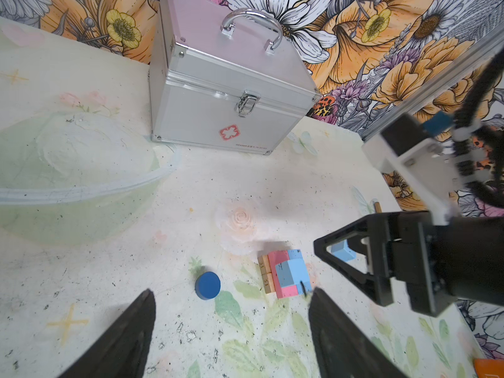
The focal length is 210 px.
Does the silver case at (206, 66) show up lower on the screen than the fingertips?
no
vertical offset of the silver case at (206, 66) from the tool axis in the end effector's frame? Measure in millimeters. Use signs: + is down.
-90
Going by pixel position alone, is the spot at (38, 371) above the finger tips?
no
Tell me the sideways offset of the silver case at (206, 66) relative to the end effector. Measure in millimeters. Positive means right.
-30
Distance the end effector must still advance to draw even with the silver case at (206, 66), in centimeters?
24
